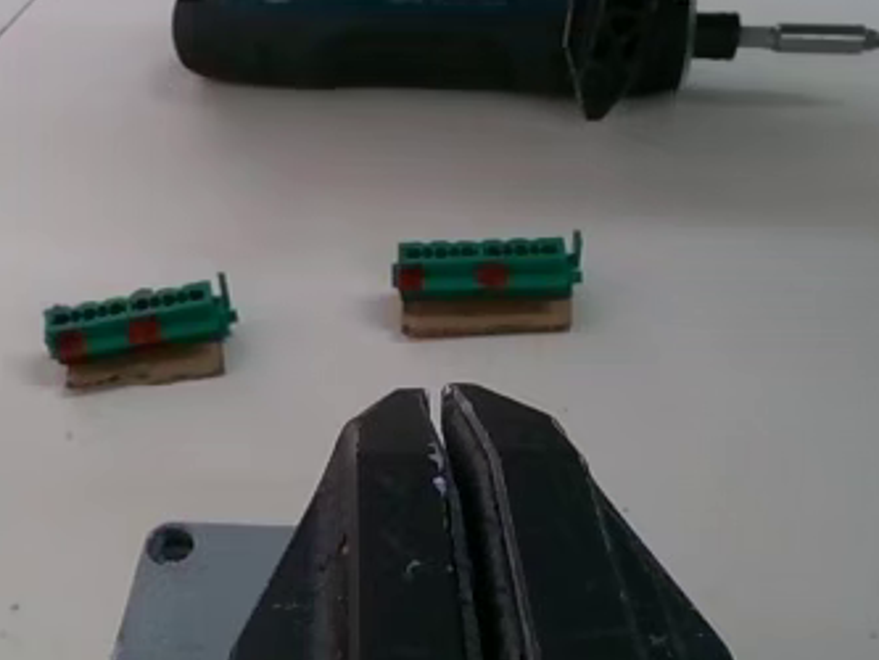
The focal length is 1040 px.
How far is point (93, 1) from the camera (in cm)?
40.9
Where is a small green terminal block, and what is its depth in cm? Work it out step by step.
Position in the image: (180, 315)
Edges: (45, 342), (232, 304)
Span in the image = √((232 − 45)² + (342 − 304)²) = 191 px
Physical span ≈ 4.7 cm
Distance = focal length × physical span ÷ span in the image = 1040 × 4.7 ÷ 191 = 25.6 cm
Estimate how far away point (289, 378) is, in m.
0.259
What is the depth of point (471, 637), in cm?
6.4
